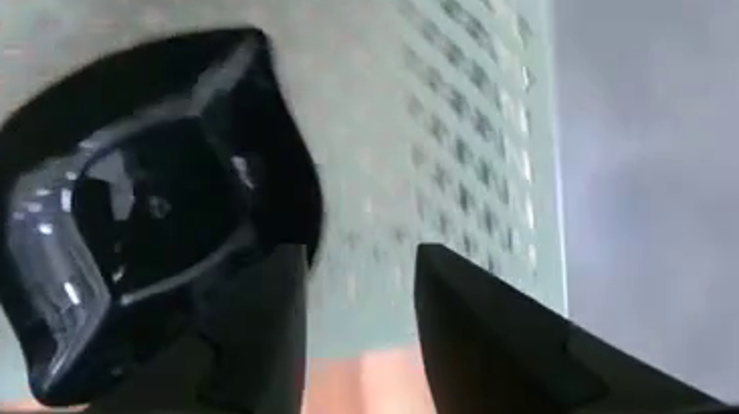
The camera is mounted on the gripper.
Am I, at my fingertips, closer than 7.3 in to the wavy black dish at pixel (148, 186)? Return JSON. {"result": true}
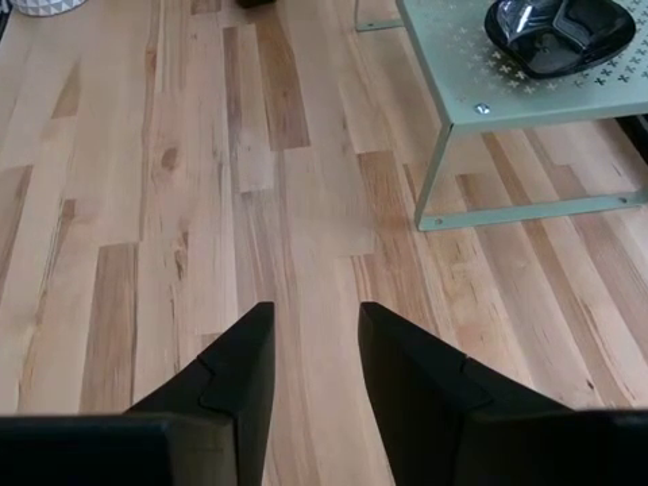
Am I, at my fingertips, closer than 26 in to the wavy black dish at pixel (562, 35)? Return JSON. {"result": true}
